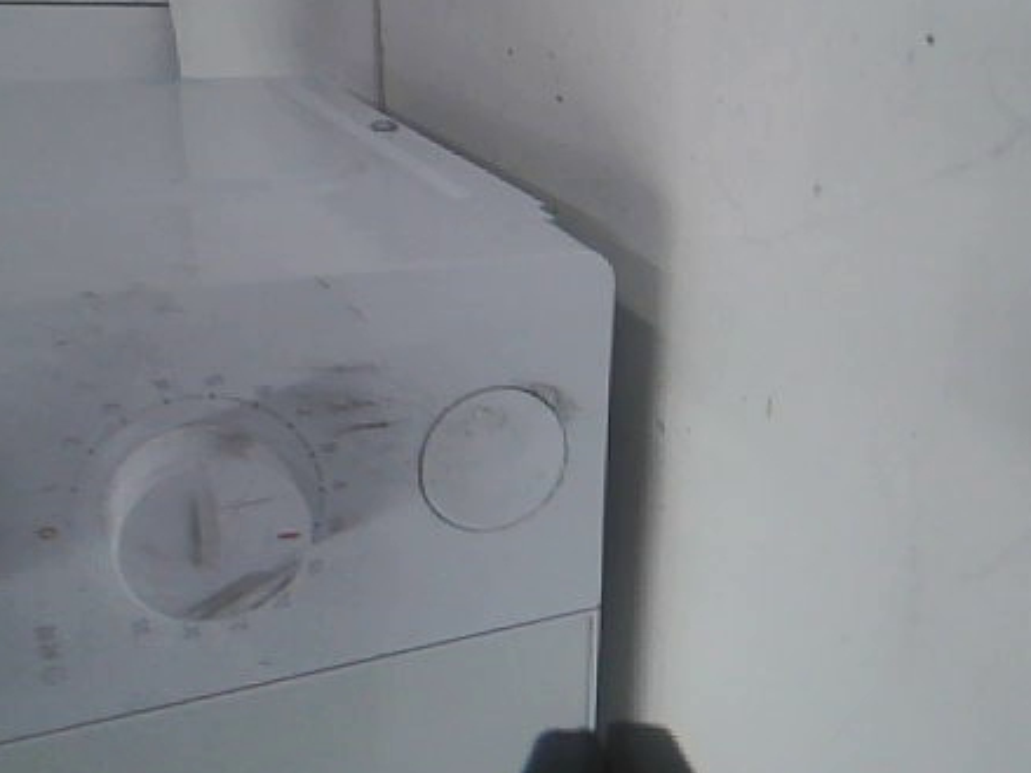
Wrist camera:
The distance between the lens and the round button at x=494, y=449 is 10.3 in.
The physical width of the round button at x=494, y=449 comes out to 1.3 in.
